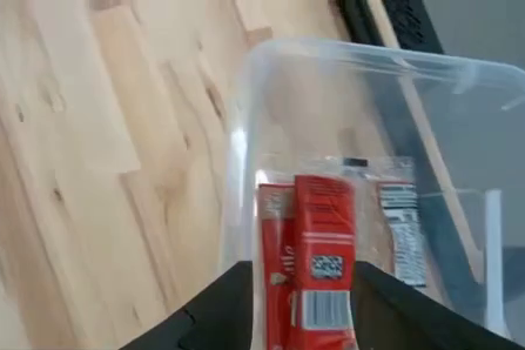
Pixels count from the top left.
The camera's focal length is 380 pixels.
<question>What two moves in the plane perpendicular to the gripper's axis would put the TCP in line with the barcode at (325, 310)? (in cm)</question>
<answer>Shift 3.4 centimetres right and 10.7 centimetres down.</answer>
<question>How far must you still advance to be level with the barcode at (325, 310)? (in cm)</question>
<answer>Roughly 13.7 centimetres.</answer>
